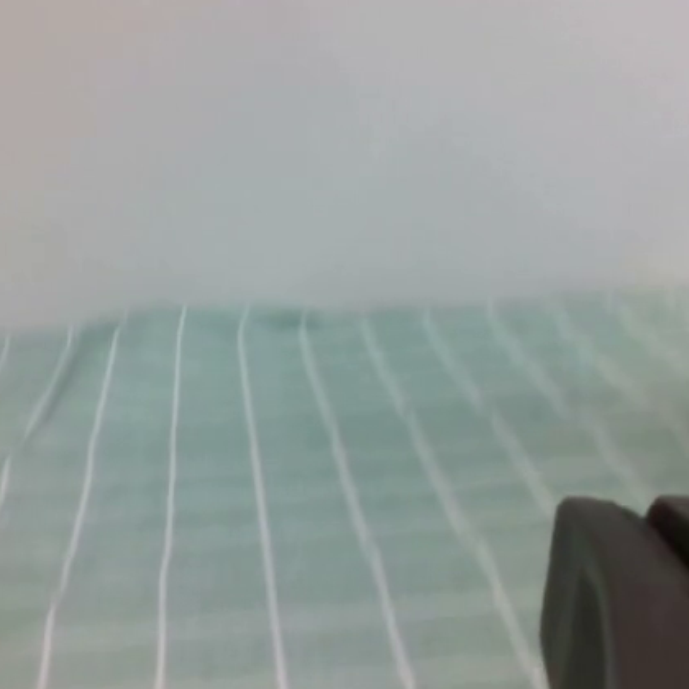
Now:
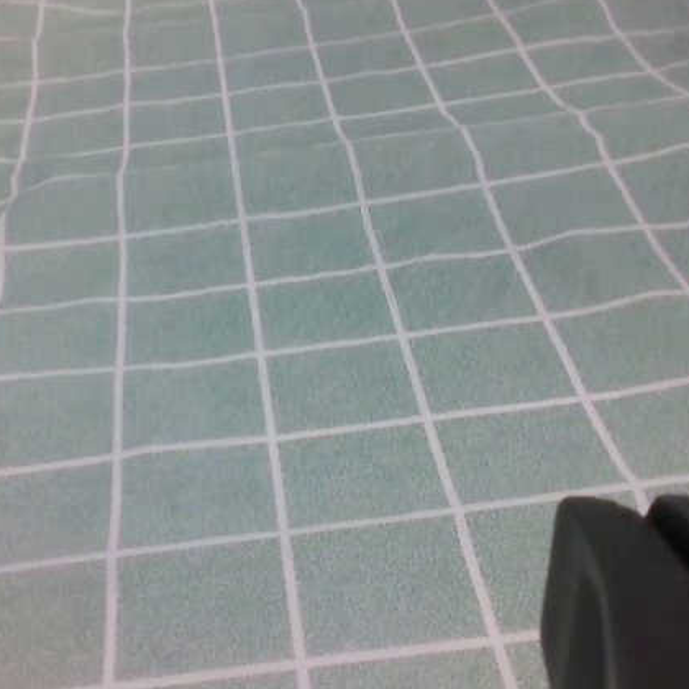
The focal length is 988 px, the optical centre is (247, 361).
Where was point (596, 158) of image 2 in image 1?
hidden
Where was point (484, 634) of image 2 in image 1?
out of view
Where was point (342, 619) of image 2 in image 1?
out of view
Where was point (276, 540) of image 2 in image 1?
out of view
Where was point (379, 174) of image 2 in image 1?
[404, 588]
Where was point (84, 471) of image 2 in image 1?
out of view
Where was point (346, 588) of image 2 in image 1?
out of view
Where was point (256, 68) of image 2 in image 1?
[289, 477]
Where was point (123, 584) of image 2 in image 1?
out of view
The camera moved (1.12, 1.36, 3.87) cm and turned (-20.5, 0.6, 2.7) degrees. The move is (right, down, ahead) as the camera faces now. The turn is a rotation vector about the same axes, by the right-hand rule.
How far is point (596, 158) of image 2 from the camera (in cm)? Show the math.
Same point in image 1: hidden, so can't triangulate
Depth ≈ 39.2 cm
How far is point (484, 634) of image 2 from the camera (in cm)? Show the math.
Same point in image 1: out of view, so can't triangulate
Depth ≈ 24.3 cm
